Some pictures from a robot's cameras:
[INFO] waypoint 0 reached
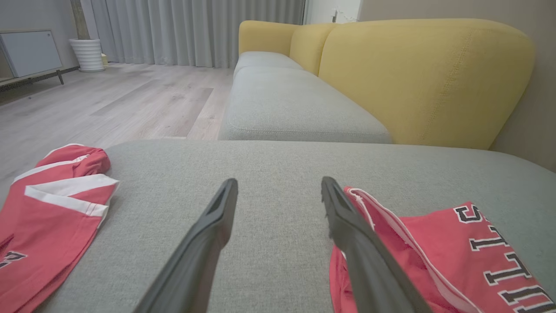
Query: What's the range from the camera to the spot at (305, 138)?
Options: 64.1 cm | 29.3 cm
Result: 64.1 cm
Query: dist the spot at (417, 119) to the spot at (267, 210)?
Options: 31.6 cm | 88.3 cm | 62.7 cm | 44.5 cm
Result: 62.7 cm
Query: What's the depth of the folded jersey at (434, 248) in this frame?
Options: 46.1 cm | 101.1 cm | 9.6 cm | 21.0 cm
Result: 21.0 cm
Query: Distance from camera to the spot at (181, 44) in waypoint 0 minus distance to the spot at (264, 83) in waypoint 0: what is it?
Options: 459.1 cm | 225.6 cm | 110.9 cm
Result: 225.6 cm
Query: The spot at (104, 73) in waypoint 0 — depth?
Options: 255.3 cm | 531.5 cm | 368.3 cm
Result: 255.3 cm
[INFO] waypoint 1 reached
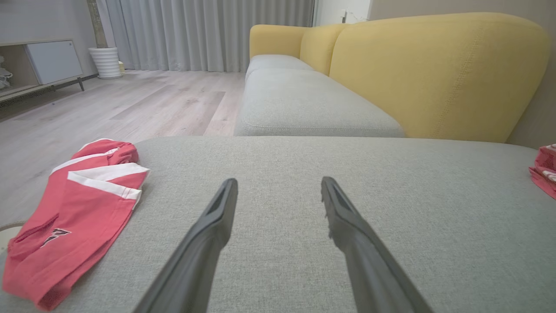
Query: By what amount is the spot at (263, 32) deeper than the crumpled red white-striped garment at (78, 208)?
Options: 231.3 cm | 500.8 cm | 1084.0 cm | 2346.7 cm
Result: 231.3 cm
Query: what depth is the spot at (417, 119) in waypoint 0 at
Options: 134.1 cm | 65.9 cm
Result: 65.9 cm
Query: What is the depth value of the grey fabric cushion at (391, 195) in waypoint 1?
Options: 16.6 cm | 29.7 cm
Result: 29.7 cm
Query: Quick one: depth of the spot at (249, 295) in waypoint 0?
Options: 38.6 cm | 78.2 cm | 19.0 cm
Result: 19.0 cm
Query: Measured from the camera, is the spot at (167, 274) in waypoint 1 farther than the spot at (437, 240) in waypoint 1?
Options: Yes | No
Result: No
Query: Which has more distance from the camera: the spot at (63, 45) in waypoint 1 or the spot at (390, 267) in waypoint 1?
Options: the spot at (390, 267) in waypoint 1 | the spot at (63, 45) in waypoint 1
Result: the spot at (63, 45) in waypoint 1
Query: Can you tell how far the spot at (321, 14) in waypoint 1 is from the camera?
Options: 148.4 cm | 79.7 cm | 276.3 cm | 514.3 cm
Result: 276.3 cm
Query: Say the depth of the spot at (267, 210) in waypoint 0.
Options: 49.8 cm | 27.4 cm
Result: 27.4 cm
